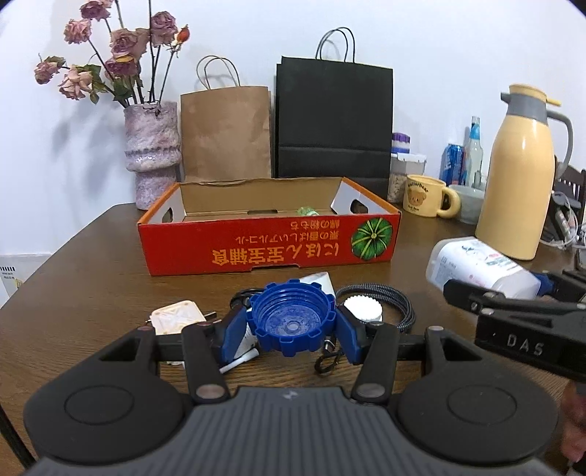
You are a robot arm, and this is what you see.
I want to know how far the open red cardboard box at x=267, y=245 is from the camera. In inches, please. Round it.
13
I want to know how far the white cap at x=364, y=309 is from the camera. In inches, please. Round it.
9
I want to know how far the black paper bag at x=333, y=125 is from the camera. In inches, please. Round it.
21
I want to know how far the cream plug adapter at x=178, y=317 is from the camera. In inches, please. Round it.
8
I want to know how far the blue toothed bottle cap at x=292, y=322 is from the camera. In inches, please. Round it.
6
